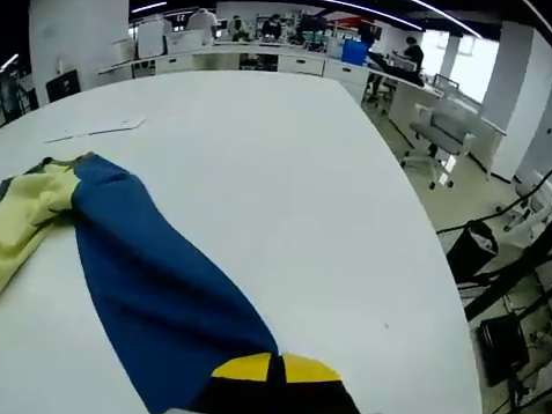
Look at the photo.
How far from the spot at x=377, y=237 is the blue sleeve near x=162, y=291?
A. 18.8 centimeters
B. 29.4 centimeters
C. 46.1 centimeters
A
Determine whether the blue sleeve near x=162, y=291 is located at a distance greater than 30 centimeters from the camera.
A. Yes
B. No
B
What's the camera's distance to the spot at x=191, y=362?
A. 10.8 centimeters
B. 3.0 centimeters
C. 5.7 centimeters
A
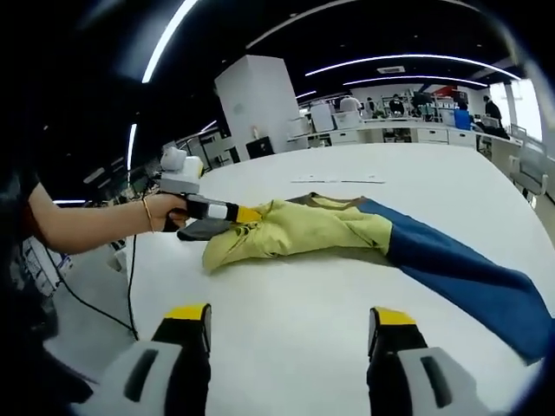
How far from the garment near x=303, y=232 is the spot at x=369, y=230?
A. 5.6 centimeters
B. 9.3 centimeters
B
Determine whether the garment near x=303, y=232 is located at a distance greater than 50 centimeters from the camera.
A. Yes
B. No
B
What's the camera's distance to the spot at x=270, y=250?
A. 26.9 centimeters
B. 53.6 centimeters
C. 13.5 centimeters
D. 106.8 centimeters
A
